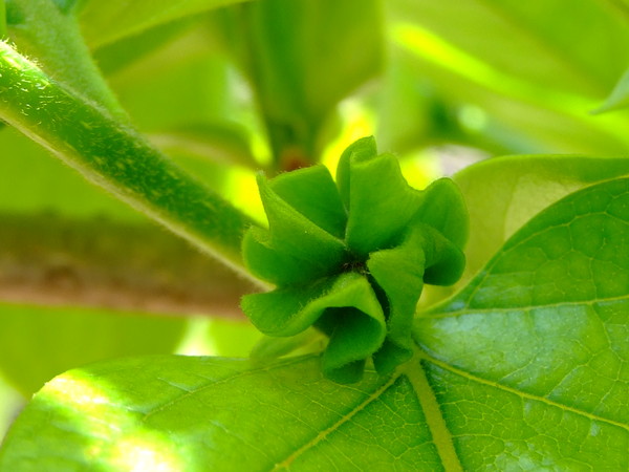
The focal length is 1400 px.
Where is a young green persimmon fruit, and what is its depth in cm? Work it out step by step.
Location: (353, 257)
Opposite edges: (286, 335), (439, 179)
Span in the image = √((439 - 286)² + (335 - 179)²) = 219 px
True span ≈ 2.5 cm
Distance = focal length × true span / span in the image = 1400 × 2.5 / 219 = 16.0 cm
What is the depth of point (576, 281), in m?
0.169
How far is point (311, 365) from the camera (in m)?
0.165
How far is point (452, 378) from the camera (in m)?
0.166
